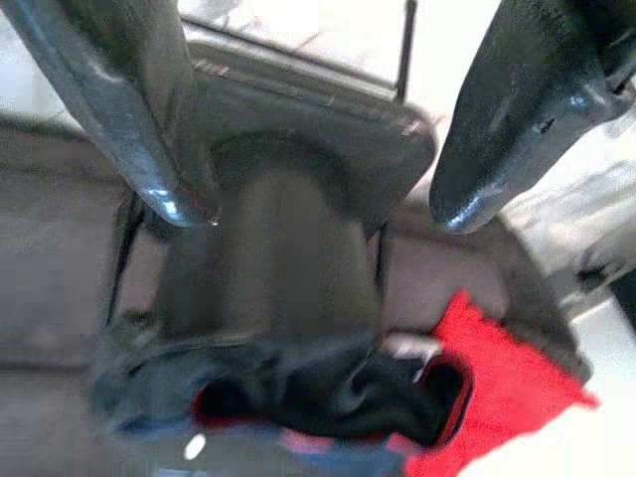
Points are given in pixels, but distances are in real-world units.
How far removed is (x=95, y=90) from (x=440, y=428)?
1.094 feet

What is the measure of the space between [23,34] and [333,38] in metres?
0.84

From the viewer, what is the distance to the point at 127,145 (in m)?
0.07

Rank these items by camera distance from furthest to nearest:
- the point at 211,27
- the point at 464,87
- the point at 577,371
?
1. the point at 577,371
2. the point at 211,27
3. the point at 464,87

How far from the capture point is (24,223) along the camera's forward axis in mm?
844

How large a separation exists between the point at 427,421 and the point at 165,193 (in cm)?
30.8

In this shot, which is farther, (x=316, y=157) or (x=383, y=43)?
(x=383, y=43)

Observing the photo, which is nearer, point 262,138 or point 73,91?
point 73,91

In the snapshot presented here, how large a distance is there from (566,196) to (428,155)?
3.157ft

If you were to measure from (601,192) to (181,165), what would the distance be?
58.42 inches

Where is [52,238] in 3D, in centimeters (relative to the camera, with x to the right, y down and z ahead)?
(-58.0, -0.3, 85.9)

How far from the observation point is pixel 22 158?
0.91 m

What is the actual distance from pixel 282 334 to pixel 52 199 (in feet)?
2.64

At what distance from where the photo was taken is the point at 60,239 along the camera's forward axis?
86.3 cm

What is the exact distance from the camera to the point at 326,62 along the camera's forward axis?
83.7cm

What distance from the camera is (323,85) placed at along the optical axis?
45.1 cm

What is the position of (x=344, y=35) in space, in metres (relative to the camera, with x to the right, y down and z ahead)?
(0.051, -0.413, 0.801)

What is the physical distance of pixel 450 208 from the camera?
0.10m

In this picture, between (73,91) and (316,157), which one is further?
(316,157)

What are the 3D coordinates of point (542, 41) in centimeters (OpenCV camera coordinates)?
(3.4, -3.0, 6.1)

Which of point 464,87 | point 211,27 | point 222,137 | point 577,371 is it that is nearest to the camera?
point 464,87

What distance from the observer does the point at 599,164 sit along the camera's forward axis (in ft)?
3.75

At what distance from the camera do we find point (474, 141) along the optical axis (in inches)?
3.07
